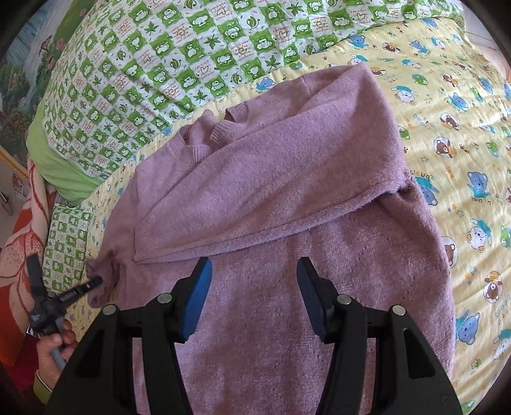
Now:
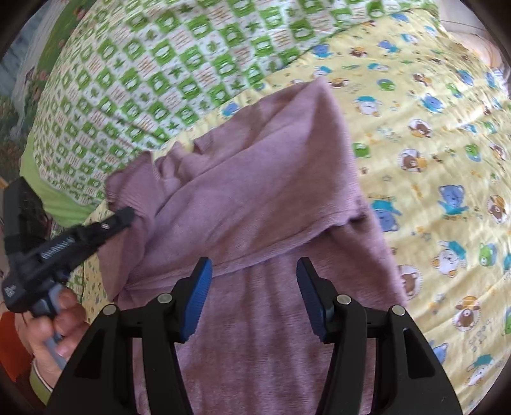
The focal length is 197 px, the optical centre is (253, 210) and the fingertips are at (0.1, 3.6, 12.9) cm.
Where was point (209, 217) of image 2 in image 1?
[245, 183]
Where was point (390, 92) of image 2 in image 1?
[423, 86]
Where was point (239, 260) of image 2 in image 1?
[282, 227]
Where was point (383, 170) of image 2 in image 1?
[421, 152]
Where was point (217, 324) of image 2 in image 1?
[252, 299]
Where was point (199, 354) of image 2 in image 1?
[224, 334]
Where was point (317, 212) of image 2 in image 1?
[371, 178]
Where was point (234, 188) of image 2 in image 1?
[276, 154]
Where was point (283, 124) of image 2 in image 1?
[329, 99]
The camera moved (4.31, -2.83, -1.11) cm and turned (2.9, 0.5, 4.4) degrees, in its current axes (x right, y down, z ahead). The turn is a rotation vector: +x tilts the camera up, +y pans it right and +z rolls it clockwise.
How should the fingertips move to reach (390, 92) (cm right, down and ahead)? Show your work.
In image 1: (423, 86)
Lens distortion: too large to triangulate
Estimated depth: about 16.4 cm
Right of the camera: about 16.8 cm
Down from the camera: about -14.6 cm
Offset = (right, down, depth) - fingertips = (16.8, -14.6, 16.4) - (0.1, 3.6, 12.9) = (16.7, -18.2, 3.5) cm
Between the fingers? no
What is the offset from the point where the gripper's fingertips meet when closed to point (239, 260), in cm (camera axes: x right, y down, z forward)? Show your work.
In image 1: (282, 227)
Lens distortion: small
With the camera's turn undone = (282, 227) rotated by (-2.9, -0.5, -4.4) degrees = (282, 235)
Disparity in x = 282 - 239 = 43 px
Pixels from centre = 282 - 253 = 29 px
Depth = (focal length * move right - pixels from centre * move ahead) / disparity = (197 * 4.31 - 29 * (-1.11)) / 43 = (849.07 - (-32.19)) / 43 = 881.26 / 43 = 20.5 cm
Right of the camera = (x - centre x) * depth / focal length = (239 - 253) * 20.5 / 197 = -1.5 cm
Down from the camera = (y - centre y) * depth / focal length = (260 - 210) * 20.5 / 197 = 5.2 cm
Offset = (right, down, depth) - fingertips = (-1.5, 5.2, 20.5) - (0.1, 3.6, 12.9) = (-1.6, 1.6, 7.6) cm
Between the fingers? no
